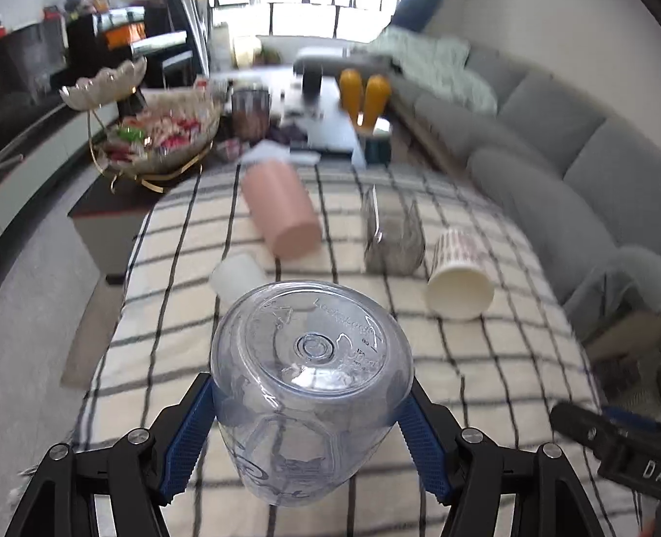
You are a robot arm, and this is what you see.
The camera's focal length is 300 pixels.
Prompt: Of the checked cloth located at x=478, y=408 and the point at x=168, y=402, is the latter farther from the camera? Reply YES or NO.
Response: NO

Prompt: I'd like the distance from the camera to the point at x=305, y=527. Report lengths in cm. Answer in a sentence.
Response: The point at x=305, y=527 lies at roughly 16 centimeters from the camera.

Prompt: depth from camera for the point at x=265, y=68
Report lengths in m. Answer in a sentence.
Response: Seen from the camera, the point at x=265, y=68 lies at a depth of 3.45 meters.

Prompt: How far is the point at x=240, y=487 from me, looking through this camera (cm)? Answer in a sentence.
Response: Measured from the camera, the point at x=240, y=487 is 17 centimeters away.

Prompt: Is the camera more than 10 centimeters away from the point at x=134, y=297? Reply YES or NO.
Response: YES

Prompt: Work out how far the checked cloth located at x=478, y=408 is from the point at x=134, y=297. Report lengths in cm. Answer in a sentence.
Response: The segment joining the checked cloth located at x=478, y=408 and the point at x=134, y=297 has a length of 37 centimeters.

